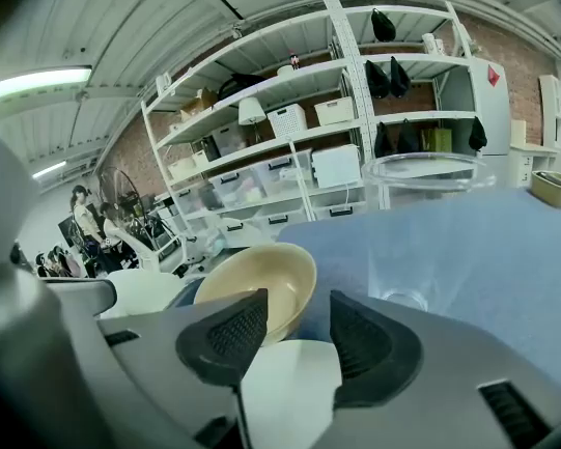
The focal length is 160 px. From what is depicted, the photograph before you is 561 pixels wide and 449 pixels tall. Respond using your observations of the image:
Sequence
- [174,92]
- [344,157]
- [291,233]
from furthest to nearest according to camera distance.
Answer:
[174,92] → [344,157] → [291,233]

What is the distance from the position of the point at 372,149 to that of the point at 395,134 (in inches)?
28.97

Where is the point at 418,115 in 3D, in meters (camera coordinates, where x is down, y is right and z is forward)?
(-0.737, 0.919, 0.675)

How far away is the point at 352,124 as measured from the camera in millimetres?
845

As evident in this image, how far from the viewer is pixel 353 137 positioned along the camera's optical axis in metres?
1.321

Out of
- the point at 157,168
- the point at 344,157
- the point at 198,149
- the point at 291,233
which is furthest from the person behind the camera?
the point at 157,168

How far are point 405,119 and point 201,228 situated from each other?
213.2cm

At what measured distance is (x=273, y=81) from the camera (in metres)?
0.837

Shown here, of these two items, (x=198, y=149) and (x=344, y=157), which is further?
(x=198, y=149)

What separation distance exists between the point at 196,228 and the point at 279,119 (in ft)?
4.865

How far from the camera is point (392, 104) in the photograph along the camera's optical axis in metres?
1.103

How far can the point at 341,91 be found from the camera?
1.149 meters

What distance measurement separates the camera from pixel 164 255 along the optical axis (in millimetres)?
1213

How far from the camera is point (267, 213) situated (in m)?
1.395

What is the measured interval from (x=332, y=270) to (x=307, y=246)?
0.071 meters

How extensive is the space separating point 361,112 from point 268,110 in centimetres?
107.7

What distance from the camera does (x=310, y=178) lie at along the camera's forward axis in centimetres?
108.3

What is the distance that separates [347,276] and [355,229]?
0.343 feet

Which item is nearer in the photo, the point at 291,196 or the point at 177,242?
the point at 291,196

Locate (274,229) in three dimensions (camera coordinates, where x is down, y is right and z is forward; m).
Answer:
(0.047, -0.056, 1.399)

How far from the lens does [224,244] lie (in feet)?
5.521

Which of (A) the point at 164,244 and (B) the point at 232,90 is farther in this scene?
(A) the point at 164,244

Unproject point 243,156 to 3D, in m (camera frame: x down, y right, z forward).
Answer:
(-0.547, -0.309, 1.187)
